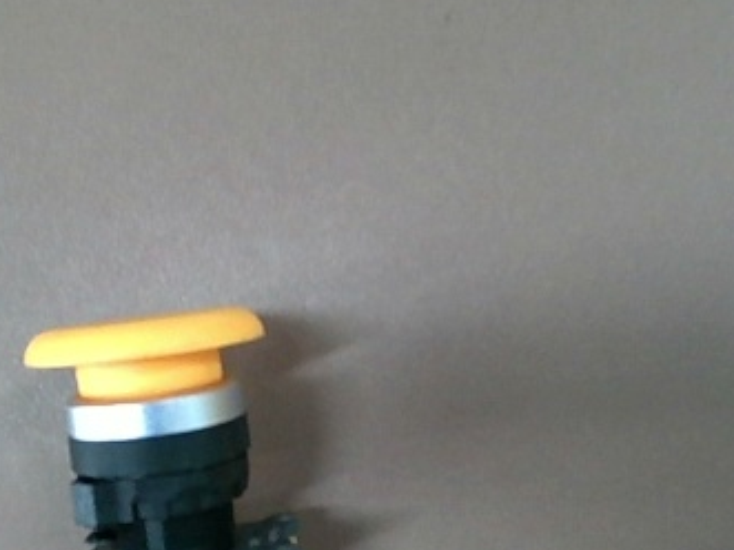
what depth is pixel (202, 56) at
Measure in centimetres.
16.9 centimetres
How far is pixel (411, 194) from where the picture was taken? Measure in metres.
0.165 metres
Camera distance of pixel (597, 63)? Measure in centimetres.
16.5 centimetres
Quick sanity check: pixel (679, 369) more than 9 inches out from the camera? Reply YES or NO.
NO
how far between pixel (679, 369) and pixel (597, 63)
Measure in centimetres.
5.7 centimetres
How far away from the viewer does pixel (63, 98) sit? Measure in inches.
6.7 inches
